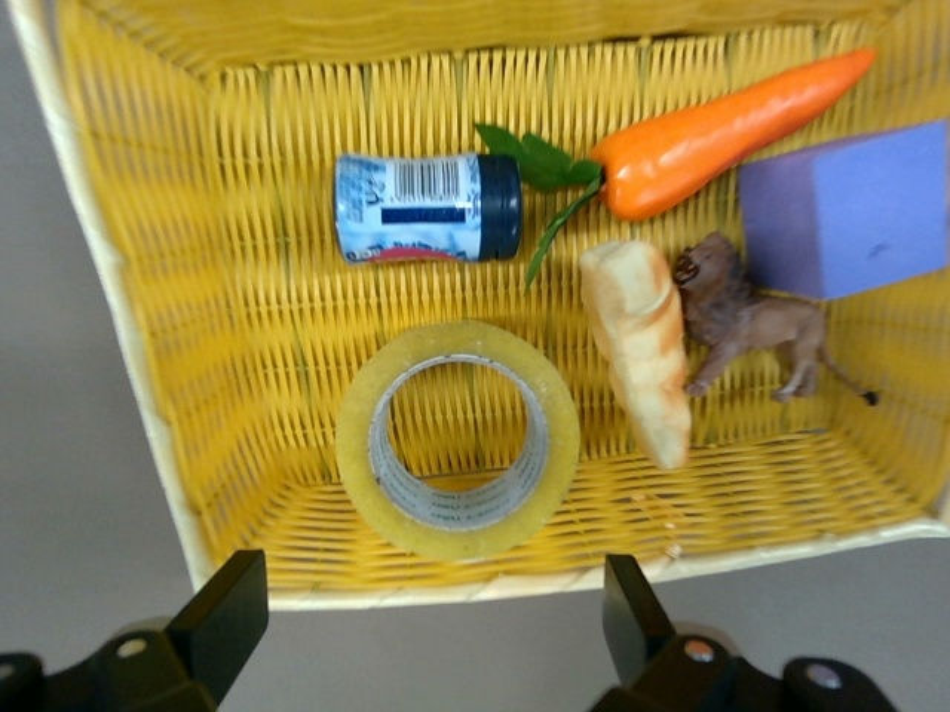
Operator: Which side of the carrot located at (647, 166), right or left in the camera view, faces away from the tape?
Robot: right
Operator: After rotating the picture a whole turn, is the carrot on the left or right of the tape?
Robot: right
